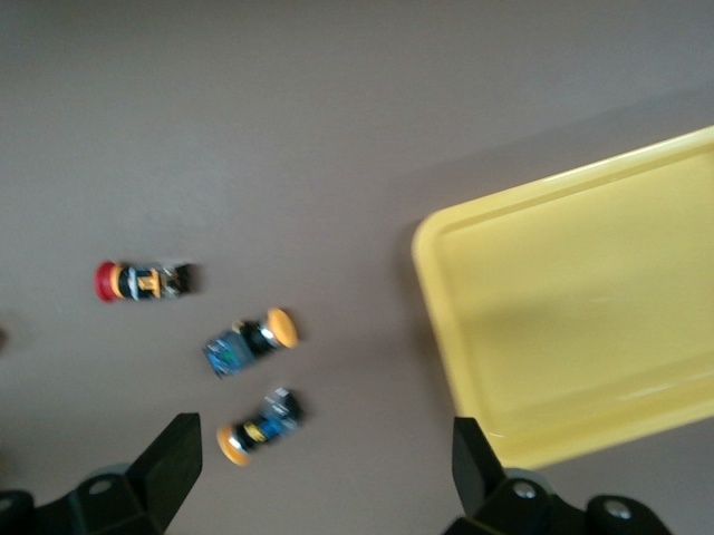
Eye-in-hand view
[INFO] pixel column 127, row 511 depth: 98 millimetres.
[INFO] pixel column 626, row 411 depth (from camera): 421 millimetres.
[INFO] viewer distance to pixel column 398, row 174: 404 millimetres.
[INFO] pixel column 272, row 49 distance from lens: 392 millimetres.
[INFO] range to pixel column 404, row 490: 442 millimetres.
